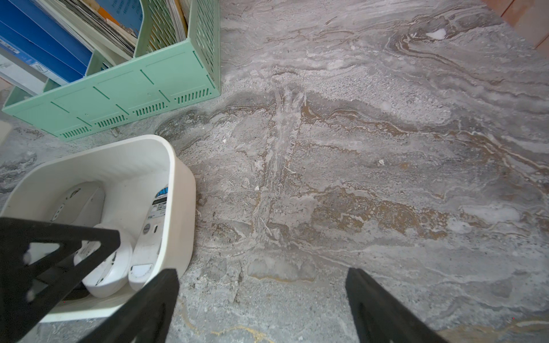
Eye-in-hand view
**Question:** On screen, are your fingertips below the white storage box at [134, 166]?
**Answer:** yes

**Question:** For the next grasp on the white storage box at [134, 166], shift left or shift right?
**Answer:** left

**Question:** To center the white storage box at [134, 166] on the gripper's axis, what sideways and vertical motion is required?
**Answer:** left by 18.4 centimeters and down by 3.0 centimeters

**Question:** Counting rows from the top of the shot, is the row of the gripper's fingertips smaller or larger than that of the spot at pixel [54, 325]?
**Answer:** smaller

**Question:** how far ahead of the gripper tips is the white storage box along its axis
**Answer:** 18.0 centimeters

